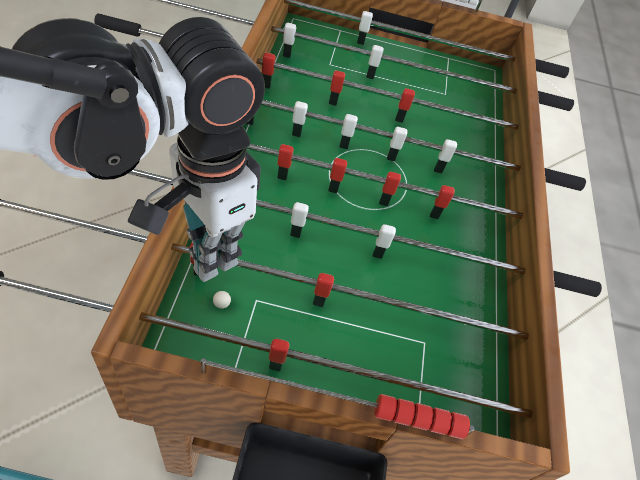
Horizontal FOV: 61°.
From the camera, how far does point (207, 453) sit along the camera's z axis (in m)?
1.385

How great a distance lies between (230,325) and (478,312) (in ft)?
1.661

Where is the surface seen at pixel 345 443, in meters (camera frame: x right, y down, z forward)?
(0.043, 0.346, 0.922)

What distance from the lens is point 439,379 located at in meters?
1.019

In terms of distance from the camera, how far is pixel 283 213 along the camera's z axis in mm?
1096

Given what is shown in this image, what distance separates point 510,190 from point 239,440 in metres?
0.838

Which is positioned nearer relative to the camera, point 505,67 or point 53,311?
point 505,67

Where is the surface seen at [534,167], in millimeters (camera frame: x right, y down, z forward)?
(475, -161, 1202)

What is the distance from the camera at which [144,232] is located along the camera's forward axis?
79.35 inches

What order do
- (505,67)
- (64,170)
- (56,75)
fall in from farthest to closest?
(505,67), (64,170), (56,75)

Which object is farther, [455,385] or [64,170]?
[455,385]

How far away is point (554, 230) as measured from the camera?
7.707ft

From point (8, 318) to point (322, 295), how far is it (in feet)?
4.096

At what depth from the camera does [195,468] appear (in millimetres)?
1568

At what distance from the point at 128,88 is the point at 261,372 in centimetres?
72.3

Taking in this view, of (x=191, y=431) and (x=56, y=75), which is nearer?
(x=56, y=75)

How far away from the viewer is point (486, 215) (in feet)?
4.222

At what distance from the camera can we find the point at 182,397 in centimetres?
87.7

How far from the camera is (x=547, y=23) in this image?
3.364 meters

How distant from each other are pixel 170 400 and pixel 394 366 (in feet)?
1.336

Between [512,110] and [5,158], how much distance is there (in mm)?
1864

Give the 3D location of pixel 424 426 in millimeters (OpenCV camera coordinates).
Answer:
(149, 266, 773)

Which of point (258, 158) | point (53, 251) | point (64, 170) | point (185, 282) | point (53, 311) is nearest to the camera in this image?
point (64, 170)
